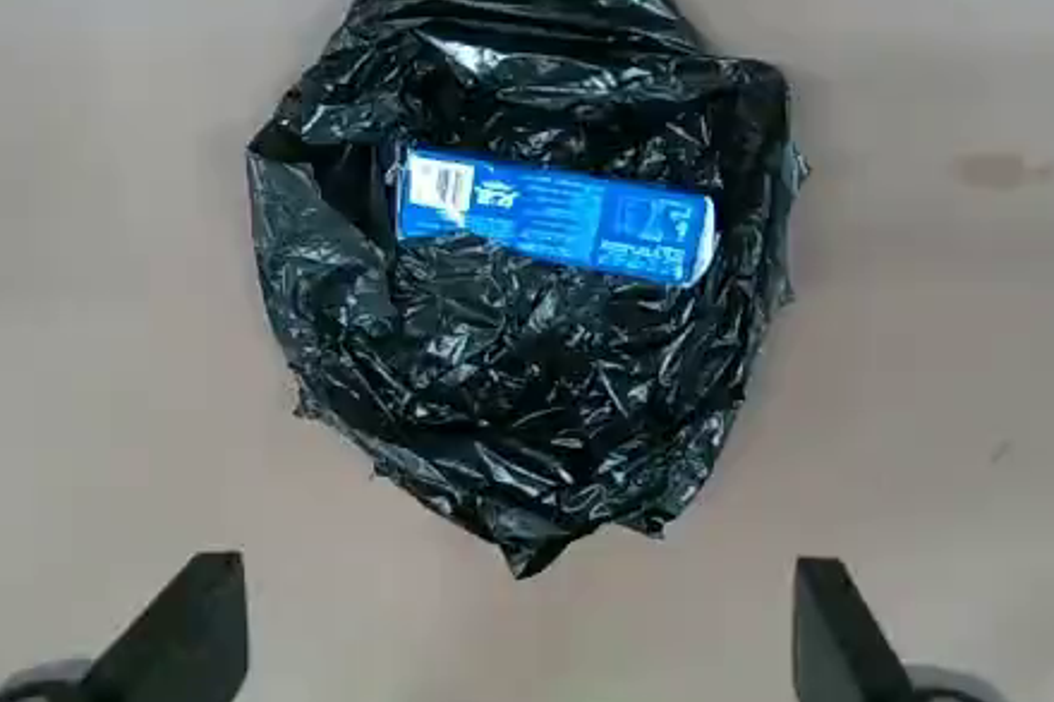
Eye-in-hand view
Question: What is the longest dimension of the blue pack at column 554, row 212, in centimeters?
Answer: 18.6 centimeters.

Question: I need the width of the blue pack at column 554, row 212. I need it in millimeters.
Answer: 54 millimeters.

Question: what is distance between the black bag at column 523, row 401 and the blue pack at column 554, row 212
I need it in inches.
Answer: 6.2 inches.

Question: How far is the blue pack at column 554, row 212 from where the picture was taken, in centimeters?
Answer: 53.3 centimeters.

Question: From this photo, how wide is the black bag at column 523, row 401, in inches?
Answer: 13.0 inches.

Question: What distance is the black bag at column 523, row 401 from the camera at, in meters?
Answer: 0.628 meters.

